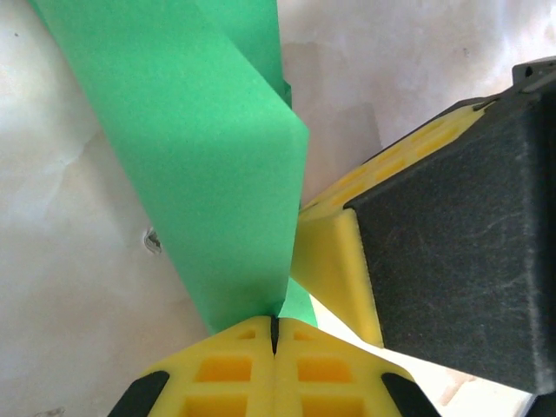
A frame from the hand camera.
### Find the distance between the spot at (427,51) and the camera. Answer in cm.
13.9cm

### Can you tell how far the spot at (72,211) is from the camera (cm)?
8.1cm

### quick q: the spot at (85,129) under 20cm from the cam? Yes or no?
yes

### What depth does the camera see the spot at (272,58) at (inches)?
4.0in

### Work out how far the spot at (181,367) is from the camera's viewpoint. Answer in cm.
6.5cm

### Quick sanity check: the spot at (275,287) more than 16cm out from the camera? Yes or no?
no

